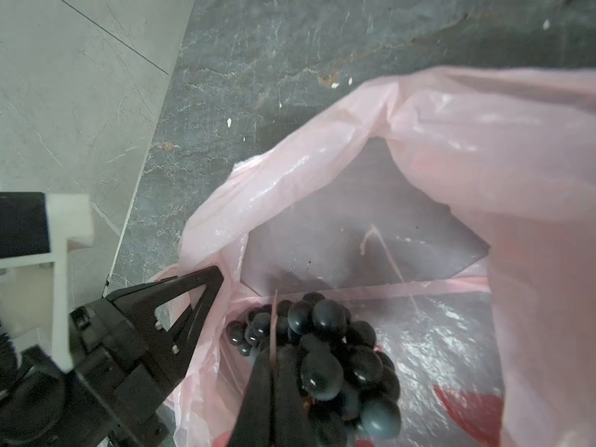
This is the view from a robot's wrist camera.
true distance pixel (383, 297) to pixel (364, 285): 1.6 cm
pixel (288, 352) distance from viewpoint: 13.1 cm
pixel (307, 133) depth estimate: 11.3 cm
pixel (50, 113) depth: 31.9 cm
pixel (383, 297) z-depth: 20.3 cm
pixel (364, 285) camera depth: 21.1 cm
